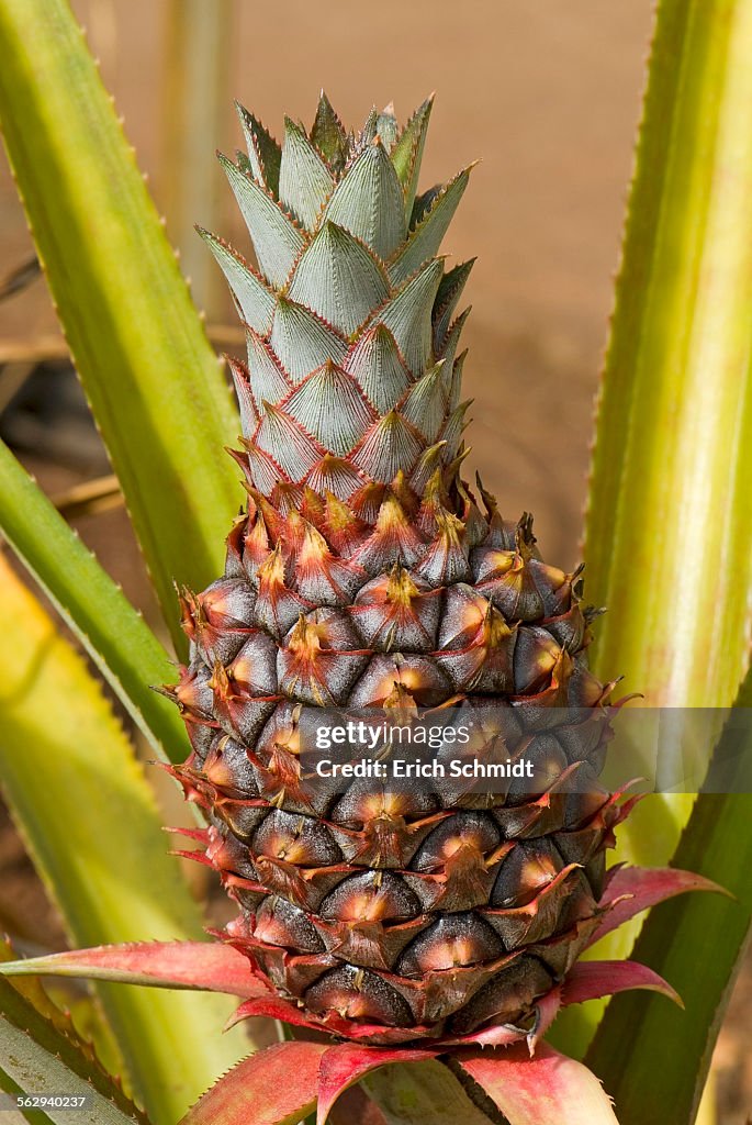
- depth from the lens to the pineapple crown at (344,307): 17.6 in
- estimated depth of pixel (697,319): 22.6 in
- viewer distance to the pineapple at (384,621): 17.3 in
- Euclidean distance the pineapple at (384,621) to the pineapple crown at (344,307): 3.2 in
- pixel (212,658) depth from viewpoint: 18.0 in
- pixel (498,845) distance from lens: 17.6 in
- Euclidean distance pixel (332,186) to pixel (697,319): 6.7 in
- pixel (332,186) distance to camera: 17.8 in
